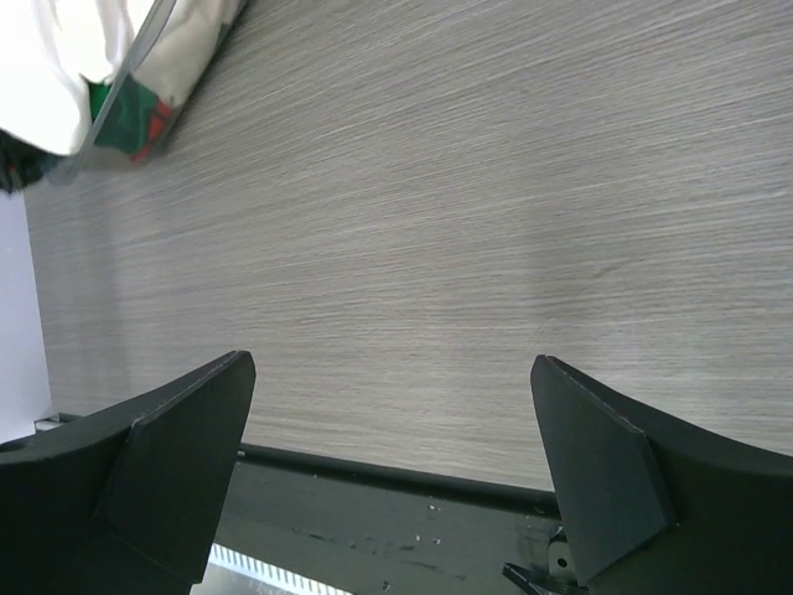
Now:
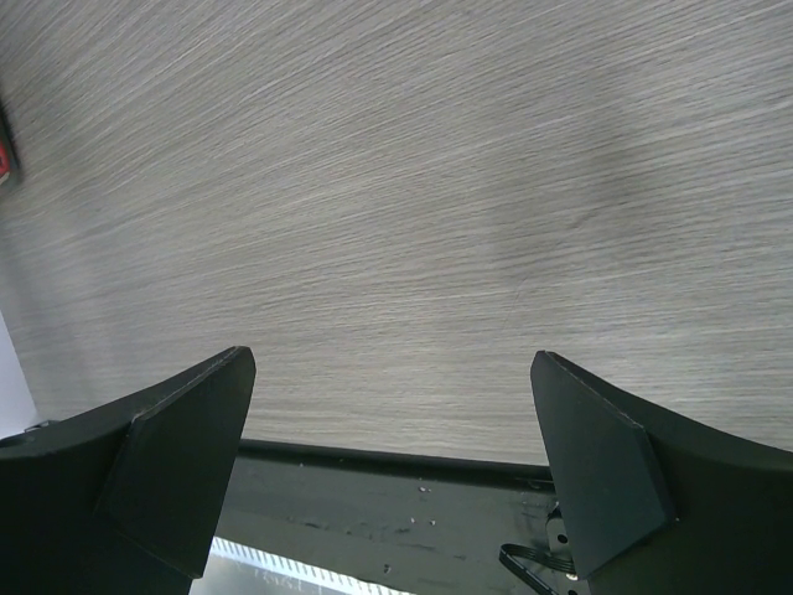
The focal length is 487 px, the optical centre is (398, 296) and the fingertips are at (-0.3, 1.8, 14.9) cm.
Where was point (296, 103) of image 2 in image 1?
[364, 147]
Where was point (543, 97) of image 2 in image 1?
[582, 166]
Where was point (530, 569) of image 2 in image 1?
[532, 585]
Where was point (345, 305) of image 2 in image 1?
[381, 327]
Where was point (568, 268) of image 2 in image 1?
[589, 311]
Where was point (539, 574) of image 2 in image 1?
[541, 589]
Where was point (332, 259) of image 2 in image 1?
[376, 284]
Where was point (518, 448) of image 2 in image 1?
[528, 472]
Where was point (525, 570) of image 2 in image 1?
[529, 583]
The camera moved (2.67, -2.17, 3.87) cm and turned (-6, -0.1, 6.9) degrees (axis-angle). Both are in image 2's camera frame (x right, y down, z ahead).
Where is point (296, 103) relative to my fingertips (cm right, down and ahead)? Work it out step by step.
Same point in image 1: (364, 147)
Lens distortion: small
Corrected for the turn = (364, 147) rotated by (6, 0.1, -6.9) degrees = (342, 95)
Disparity in x = 342 - 296 = 46 px
Pixels from centre = 342 - 398 = -56 px
Depth = (focal length * move right - pixels from centre * move ahead) / disparity = (487 * 2.67 - (-56) * 3.87) / 46 = (1300.29 - (-216.72)) / 46 = 1517.01 / 46 = 33.0 cm
Right of the camera = (x - centre x) * depth / focal length = (296 - 398) * 33.0 / 487 = -6.9 cm
Down from the camera = (y - centre y) * depth / focal length = (103 - 296) * 33.0 / 487 = -13.1 cm
Offset = (right, down, depth) - fingertips = (-6.9, -13.1, 33.0) - (-0.3, 1.8, 14.9) = (-6.6, -14.9, 18.1) cm
Between the fingers? no
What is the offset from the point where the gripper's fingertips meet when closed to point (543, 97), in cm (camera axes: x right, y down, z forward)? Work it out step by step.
Same point in image 1: (582, 166)
Lens distortion: small
Corrected for the turn = (582, 166) rotated by (6, 0.1, -6.9) degrees = (569, 87)
Disparity in x = 569 - 543 = 26 px
Pixels from centre = 569 - 398 = 171 px
Depth = (focal length * move right - pixels from centre * move ahead) / disparity = (487 * 2.67 - 171 * 3.87) / 26 = (1300.29 - 661.77) / 26 = 638.52 / 26 = 24.6 cm
Right of the camera = (x - centre x) * depth / focal length = (543 - 398) * 24.6 / 487 = 7.3 cm
Down from the camera = (y - centre y) * depth / focal length = (97 - 296) * 24.6 / 487 = -10.1 cm
Offset = (right, down, depth) - fingertips = (7.3, -10.1, 24.6) - (-0.3, 1.8, 14.9) = (7.6, -11.9, 9.7) cm
Between the fingers? no
